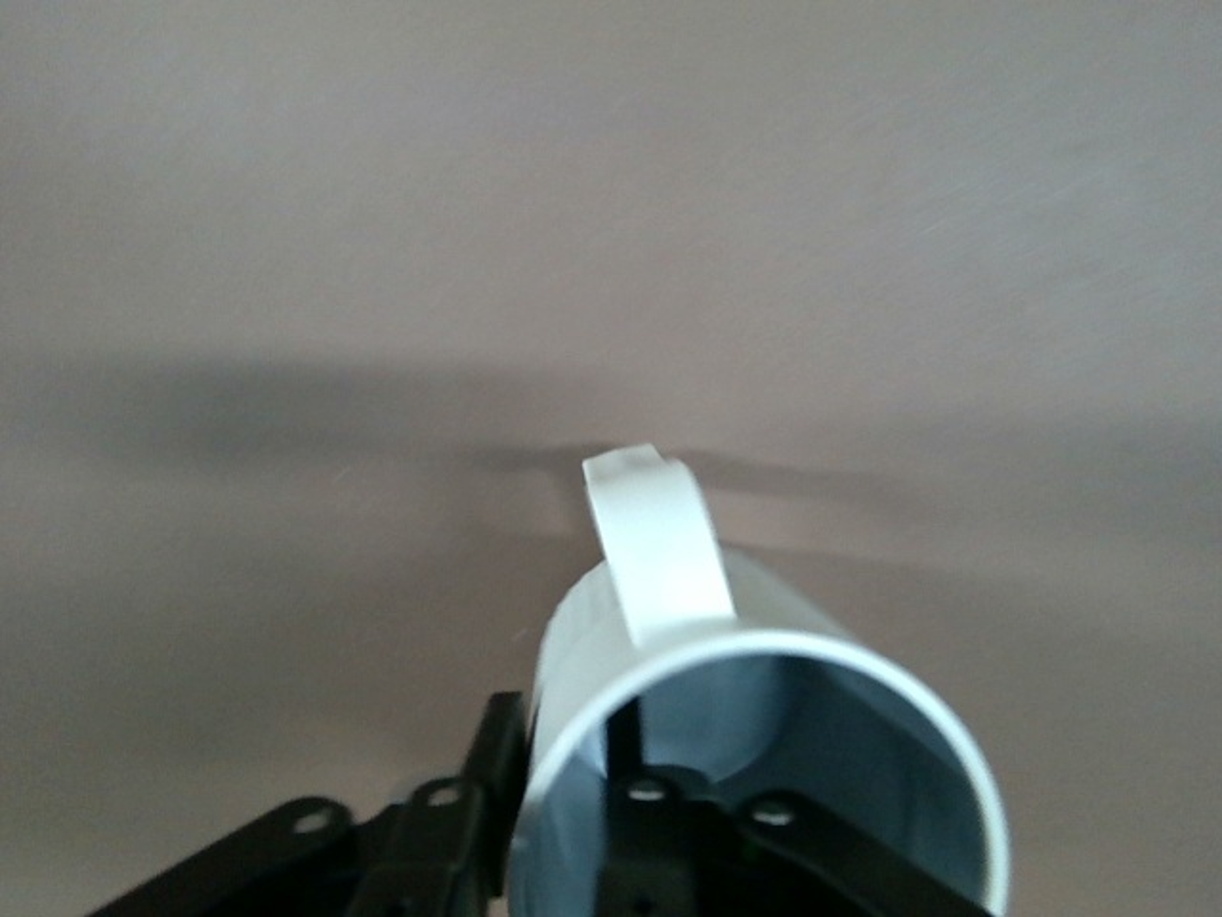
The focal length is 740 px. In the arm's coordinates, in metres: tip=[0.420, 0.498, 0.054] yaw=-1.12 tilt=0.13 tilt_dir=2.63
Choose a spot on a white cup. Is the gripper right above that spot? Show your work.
White cup: pixel (760, 698)
Going straight down, the gripper lands at: (567, 730)
Error right in the picture ~ 0.046 m
Error up in the picture ~ -0.012 m (measured in the arm's xy plane; from this camera angle, the point appears above the landing spot)
Picture right, in the arm's axes = (cos(yaw), sin(yaw)) = (cos(-1.12), sin(-1.12)) = (0.436, -0.900)
Picture up, in the arm's axes = (-sin(yaw), cos(yaw)) = (0.900, 0.436)
Move = error right * picture right + error up * picture up = 0.046 * (0.436, -0.900) + (-0.012) * (0.900, 0.436) = (0.009, -0.047) m
Target = tip + move = (0.420, 0.498) + (0.009, -0.047) = (0.429, 0.451) m
Length of the move = sqrt(0.009**2 + (-0.047)**2) = 0.048 m
Lined up (within 0.02 m)? 0.048 >= 0.02, so no
